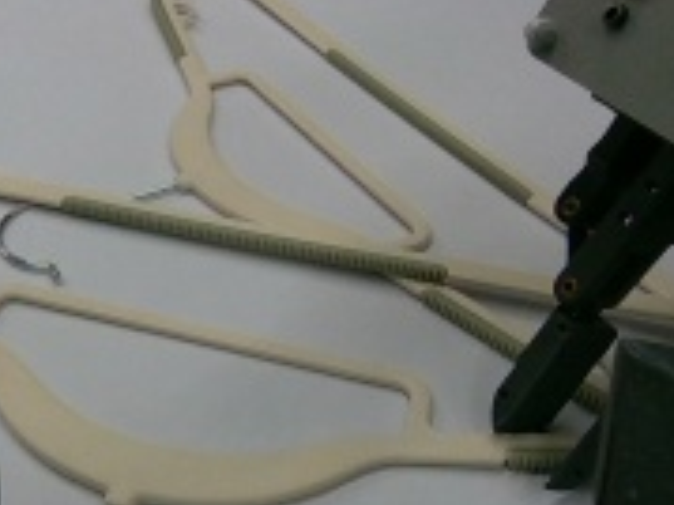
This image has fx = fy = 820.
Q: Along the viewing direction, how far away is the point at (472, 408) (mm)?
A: 261 mm
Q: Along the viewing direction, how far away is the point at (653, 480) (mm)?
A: 94 mm
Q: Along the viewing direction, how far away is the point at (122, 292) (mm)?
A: 284 mm
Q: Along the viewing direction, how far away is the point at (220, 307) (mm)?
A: 284 mm
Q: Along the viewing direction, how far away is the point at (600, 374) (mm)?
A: 277 mm
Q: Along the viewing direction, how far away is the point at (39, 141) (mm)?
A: 356 mm
